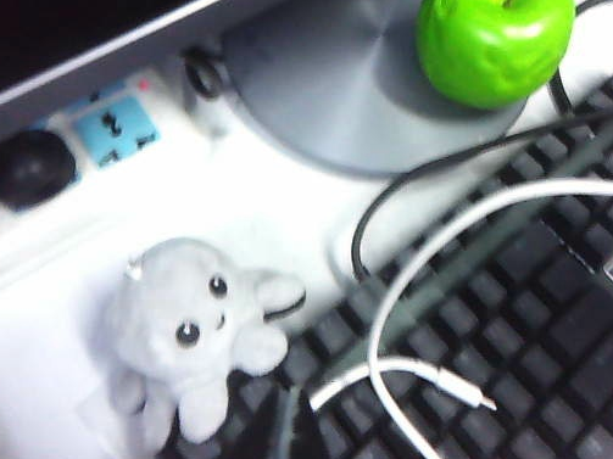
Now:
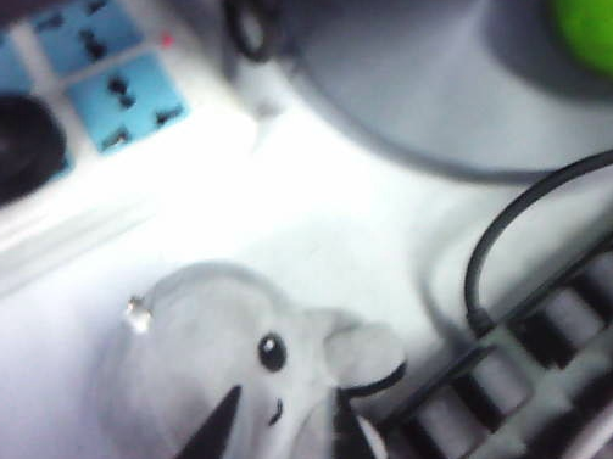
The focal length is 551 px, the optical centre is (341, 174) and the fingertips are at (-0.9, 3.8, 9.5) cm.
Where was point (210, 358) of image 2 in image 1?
[179, 290]
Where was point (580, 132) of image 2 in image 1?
[437, 141]
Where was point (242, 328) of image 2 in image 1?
[199, 272]
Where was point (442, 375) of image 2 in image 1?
[334, 306]
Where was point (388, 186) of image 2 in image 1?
[305, 185]
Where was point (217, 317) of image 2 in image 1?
[184, 266]
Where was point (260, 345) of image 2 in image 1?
[210, 282]
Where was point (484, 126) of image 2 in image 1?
[374, 139]
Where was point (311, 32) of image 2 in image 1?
[248, 75]
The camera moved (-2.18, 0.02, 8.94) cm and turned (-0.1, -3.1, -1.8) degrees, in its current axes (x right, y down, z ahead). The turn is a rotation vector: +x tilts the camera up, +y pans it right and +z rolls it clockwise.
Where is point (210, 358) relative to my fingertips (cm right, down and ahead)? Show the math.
Match in image 1: (179, 290)
Lens distortion: small
With the camera's turn undone = (179, 290) rotated by (0.1, 3.1, 1.8) degrees = (207, 283)
Parallax in y = 283 - 358 = -75 px
Pixels from centre = 283 - 174 = 109 px
Depth = (focal length × move down - pixels from centre × move ahead) / parallax = (551 × 0.02 - 109 × 8.94) / (-75) = (11.02 - 974.46) / (-75) = -963.44 / (-75) = 12.8 cm
Right of the camera = (x - centre x) × depth / focal length = (210 - 341) × 12.8 / 551 = -3.0 cm
Down from the camera = (y - centre y) × depth / focal length = (358 - 174) × 12.8 / 551 = 4.3 cm
Offset = (right, down, depth) - fingertips = (-3.0, 4.3, 12.8) - (-0.9, 3.8, 9.5) = (-2.1, 0.5, 3.3) cm
Between the fingers? no
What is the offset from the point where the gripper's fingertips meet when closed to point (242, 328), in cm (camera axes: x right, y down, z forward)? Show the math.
Match in image 1: (199, 272)
Lens distortion: small
With the camera's turn undone = (199, 272) rotated by (0.1, 3.1, 1.8) degrees = (227, 266)
Parallax in y = 266 - 328 = -62 px
Pixels from centre = 266 - 174 = 92 px
Depth = (focal length × move down - pixels from centre × move ahead) / parallax = (551 × 0.02 - 92 × 8.94) / (-62) = (11.02 - 822.48) / (-62) = -811.46 / (-62) = 13.1 cm
Right of the camera = (x - centre x) × depth / focal length = (242 - 341) × 13.1 / 551 = -2.4 cm
Down from the camera = (y - centre y) × depth / focal length = (328 - 174) × 13.1 / 551 = 3.7 cm
Offset = (right, down, depth) - fingertips = (-2.4, 3.7, 13.1) - (-0.9, 3.8, 9.5) = (-1.5, -0.1, 3.6) cm
Between the fingers? no
